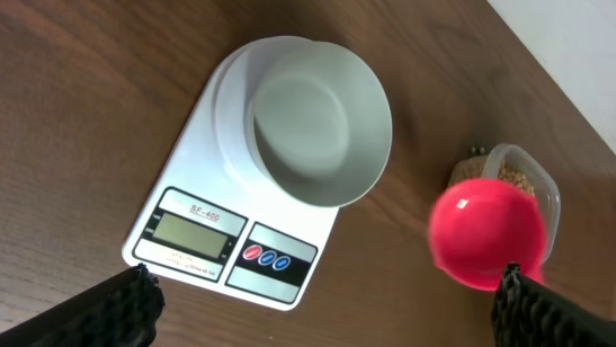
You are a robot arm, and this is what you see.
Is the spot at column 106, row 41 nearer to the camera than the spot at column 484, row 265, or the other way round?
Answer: The spot at column 484, row 265.
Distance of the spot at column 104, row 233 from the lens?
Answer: Roughly 26.7 centimeters.
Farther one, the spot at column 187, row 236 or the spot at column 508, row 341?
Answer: The spot at column 187, row 236.
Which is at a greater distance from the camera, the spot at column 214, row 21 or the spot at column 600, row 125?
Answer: The spot at column 600, row 125.
